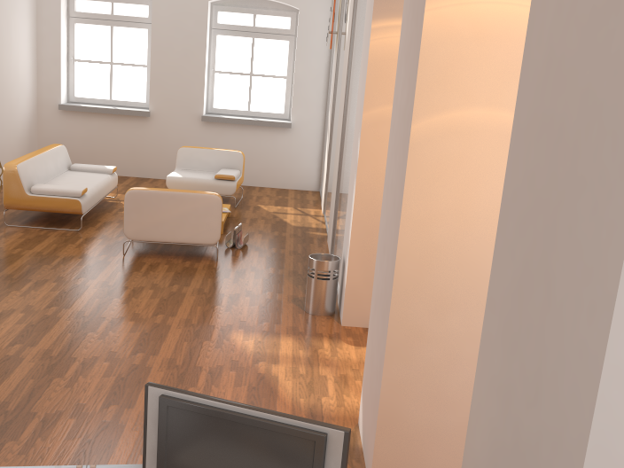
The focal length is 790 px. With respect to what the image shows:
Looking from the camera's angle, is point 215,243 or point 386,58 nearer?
point 386,58

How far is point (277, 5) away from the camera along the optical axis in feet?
38.7

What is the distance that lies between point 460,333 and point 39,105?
31.8ft

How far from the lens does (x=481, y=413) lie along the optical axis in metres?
1.87

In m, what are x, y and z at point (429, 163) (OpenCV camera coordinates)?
(0.50, -0.30, 3.39)

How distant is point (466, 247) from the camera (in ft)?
11.4

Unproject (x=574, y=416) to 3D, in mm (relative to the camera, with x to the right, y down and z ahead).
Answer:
(438, 304, 1303)

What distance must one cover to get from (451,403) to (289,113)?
353 inches

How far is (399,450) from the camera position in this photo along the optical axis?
12.1 ft

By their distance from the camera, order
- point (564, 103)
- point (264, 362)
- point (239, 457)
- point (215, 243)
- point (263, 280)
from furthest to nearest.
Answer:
point (215, 243) → point (263, 280) → point (264, 362) → point (239, 457) → point (564, 103)

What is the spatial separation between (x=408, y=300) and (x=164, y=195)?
427 centimetres

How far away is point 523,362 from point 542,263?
8.4 inches

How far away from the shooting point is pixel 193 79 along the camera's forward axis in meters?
11.7

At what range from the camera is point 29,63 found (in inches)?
443

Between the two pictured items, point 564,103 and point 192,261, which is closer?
point 564,103

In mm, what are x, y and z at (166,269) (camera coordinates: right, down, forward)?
(-1327, 328, 7124)

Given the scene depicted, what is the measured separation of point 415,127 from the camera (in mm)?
3350

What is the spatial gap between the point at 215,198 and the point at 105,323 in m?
2.11

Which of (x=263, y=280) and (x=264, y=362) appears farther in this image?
(x=263, y=280)

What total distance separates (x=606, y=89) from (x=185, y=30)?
35.5 feet

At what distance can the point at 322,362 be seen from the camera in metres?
5.24

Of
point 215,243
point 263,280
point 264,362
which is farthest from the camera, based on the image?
point 215,243

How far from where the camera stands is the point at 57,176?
30.5ft
